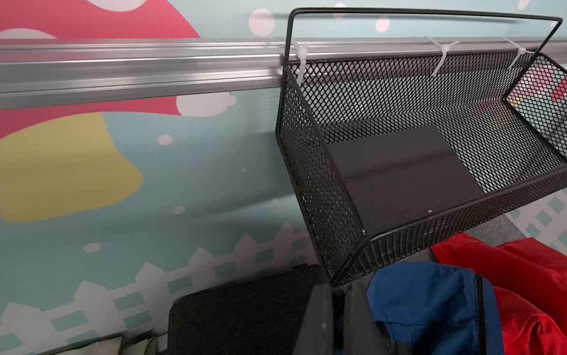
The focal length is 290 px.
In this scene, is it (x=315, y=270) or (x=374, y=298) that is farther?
(x=315, y=270)

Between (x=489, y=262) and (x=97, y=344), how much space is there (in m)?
0.598

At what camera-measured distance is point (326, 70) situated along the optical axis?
24.6 cm

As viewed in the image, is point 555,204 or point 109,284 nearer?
point 109,284

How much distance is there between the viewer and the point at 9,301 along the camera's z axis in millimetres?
377

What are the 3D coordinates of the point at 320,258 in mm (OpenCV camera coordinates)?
(30, 57, 227)

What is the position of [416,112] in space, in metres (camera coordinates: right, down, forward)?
(0.170, -0.076, 0.339)

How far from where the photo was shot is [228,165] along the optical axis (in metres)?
0.349

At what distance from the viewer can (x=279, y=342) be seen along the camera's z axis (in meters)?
0.444

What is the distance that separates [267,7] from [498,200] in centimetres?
23.8

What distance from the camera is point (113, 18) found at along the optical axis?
0.729 ft

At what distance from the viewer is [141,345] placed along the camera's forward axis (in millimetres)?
483

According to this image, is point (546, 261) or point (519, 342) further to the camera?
point (546, 261)

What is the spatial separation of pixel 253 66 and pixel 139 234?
0.793ft

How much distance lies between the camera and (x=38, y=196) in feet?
0.991

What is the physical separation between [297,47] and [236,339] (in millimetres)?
380

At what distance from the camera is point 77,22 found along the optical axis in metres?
0.218
